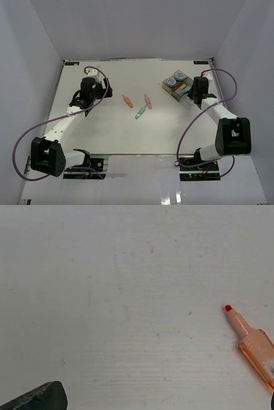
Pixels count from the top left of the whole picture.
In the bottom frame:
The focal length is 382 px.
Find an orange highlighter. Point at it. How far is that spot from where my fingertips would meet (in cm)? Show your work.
Where the fingertips would meet: pixel (166, 392), depth ≈ 14.9 cm
Orange highlighter: pixel (265, 355), depth ≈ 32.5 cm
Ahead = object depth - fingertip depth = 32.5 - 14.9 = 17.6 cm
Right of the fingertips ≈ 7.8 cm
Down from the fingertips ≈ -1.2 cm
Total distance = sqrt(ahead^2 + right^2 + down^2) = sqrt(17.6^2 + 7.8^2 + (-1.2)^2) = 19.3 cm
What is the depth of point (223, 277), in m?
0.341
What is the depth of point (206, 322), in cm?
33.1
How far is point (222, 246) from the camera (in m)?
0.345
